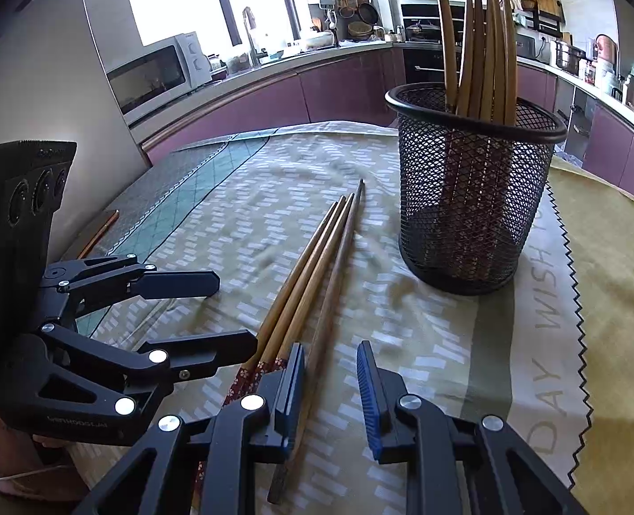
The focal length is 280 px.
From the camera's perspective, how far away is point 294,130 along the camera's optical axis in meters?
0.351

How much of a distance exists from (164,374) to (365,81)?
188.7 cm

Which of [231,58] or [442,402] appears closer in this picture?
[442,402]

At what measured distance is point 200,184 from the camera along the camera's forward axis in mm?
316

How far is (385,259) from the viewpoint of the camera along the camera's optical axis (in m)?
0.165

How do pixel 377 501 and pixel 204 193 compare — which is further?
pixel 204 193

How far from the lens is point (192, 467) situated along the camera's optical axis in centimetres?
5.7

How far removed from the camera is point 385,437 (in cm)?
6.4

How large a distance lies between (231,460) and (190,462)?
0.065 feet

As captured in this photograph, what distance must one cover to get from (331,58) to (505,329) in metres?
1.473

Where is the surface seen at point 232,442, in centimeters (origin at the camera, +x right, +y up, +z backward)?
(-2.3, -4.7, -5.7)

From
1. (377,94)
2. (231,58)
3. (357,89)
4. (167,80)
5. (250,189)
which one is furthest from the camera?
(377,94)

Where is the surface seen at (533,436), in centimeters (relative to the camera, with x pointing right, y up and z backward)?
(9.4, -7.5, -7.1)

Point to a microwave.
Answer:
(157,73)

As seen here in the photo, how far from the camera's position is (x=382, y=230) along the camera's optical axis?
186mm

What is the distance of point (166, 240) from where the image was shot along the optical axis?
24.5cm

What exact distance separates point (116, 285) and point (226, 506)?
14.2 cm

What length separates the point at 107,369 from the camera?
78 millimetres
